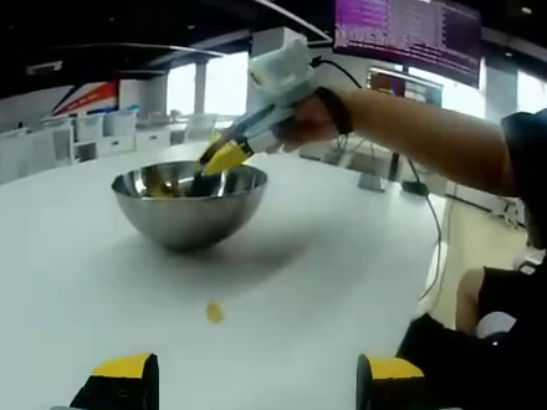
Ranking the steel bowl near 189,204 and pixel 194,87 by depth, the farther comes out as pixel 194,87.
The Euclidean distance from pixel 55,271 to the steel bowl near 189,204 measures 202 millimeters.
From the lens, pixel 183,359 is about 163 millimeters away.
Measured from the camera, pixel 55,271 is 232 millimeters away.
